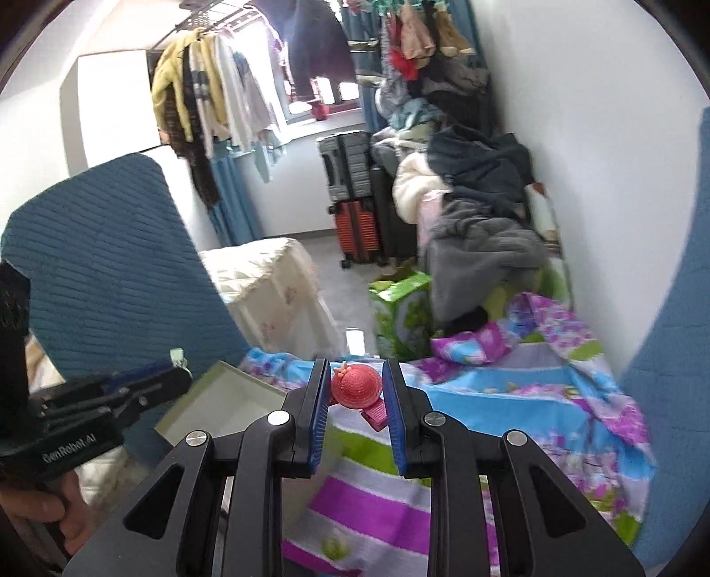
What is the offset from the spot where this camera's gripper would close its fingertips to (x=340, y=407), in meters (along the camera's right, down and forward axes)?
(-0.022, 0.147, 0.295)

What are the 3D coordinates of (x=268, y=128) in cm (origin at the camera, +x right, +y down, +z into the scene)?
(-46.4, -92.2, 123.8)

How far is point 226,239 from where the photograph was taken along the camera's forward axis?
2280 mm

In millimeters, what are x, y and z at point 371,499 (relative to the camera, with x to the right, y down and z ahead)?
(24, 267, 284)

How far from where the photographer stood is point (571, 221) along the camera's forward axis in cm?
57.0

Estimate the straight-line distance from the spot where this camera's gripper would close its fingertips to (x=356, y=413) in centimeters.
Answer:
32.0

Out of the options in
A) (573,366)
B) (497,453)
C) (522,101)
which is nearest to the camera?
(497,453)

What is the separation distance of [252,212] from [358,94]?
1429 millimetres

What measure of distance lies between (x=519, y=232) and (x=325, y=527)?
69.4 cm

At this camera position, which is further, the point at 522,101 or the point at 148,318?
the point at 522,101

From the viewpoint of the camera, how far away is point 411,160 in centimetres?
109.6

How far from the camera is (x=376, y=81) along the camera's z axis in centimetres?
114.8

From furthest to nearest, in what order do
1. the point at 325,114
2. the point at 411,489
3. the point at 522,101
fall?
the point at 325,114 → the point at 522,101 → the point at 411,489

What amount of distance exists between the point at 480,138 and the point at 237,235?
6.990 feet

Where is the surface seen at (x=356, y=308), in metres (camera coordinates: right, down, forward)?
(0.022, 0.060, 1.411)

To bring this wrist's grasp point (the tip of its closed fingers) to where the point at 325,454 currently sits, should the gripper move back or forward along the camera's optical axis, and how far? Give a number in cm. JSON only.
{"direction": "forward", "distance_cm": 18.1}

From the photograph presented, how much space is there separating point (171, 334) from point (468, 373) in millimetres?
610

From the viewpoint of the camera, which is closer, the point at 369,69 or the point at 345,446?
the point at 345,446

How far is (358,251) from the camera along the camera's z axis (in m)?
1.71

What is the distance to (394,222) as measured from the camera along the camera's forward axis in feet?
4.65

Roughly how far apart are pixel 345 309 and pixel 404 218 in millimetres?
553

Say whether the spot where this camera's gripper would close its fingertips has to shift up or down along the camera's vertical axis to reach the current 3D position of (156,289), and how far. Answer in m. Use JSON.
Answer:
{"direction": "up", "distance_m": 0.048}

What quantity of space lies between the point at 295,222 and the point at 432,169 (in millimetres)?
1716

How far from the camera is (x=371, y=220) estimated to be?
1558 millimetres

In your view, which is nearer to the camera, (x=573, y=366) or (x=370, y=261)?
(x=573, y=366)

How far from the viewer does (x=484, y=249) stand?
582 mm

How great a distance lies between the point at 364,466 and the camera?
1.084ft
